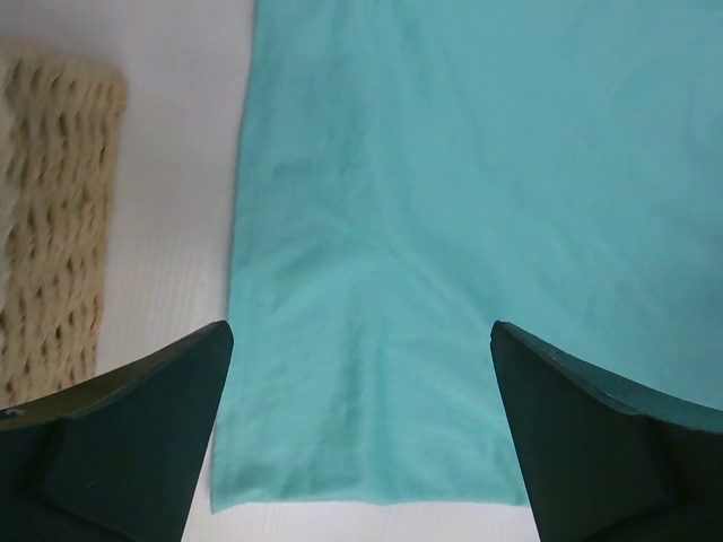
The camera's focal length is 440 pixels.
From where this photo was taken, how far away is the spot at pixel (599, 195)?
[A] 13 inches
[B] 27 inches
[C] 57 inches

[A]

How far are the spot at pixel (633, 290) and the spot at pixel (599, 195) from each other?
[A] 7 inches
[B] 2 inches
[C] 4 inches
[D] 1 inch

[C]

The spot at pixel (577, 78) from the spot at pixel (427, 252), distance?
[A] 6 inches
[B] 47 inches
[C] 24 inches
[D] 12 inches

[A]

